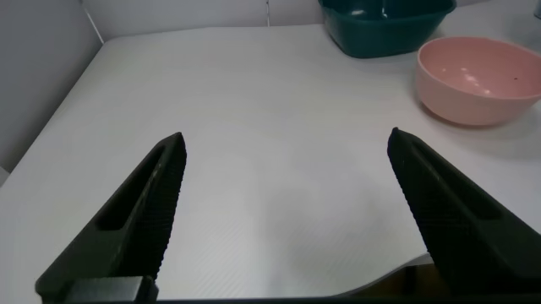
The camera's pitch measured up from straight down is 43°.
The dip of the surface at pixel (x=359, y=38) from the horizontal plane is 66°.
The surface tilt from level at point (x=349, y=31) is 68°.
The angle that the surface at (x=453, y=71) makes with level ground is 62°.
